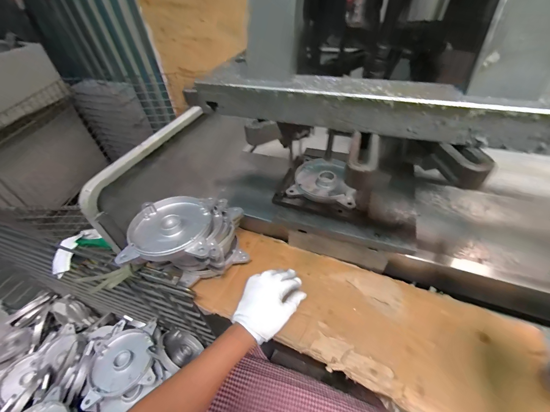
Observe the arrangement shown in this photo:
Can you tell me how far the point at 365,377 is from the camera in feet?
1.269

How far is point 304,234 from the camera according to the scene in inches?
20.99

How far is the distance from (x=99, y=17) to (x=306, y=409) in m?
2.472

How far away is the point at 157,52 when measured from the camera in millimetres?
1487

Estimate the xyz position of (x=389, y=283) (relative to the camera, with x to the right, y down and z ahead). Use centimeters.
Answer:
(23.0, 15.6, 49.7)

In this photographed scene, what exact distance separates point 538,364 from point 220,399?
1.779 ft

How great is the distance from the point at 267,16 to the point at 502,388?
0.615 m

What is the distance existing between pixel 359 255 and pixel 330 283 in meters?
0.083

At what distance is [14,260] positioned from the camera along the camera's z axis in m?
0.919

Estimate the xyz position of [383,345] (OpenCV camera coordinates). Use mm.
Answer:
(184, 237, 421)

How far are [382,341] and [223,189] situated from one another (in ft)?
1.598

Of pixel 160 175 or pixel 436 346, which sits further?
pixel 160 175

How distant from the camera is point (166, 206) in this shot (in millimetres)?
482

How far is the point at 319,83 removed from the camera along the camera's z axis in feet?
0.929

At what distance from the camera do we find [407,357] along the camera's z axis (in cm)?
40.3

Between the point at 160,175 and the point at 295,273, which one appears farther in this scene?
the point at 160,175

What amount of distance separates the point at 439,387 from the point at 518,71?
16.67 inches

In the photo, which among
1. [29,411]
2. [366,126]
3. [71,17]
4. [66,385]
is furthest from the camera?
[71,17]

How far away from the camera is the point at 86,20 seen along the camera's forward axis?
180.4 centimetres

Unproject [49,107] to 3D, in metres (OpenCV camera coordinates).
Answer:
(-1.286, -0.561, 1.415)

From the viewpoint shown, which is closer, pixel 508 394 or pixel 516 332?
pixel 508 394

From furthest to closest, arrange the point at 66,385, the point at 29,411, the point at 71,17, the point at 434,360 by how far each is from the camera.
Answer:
the point at 71,17 > the point at 66,385 > the point at 29,411 > the point at 434,360

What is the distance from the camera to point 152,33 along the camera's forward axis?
1.392 metres
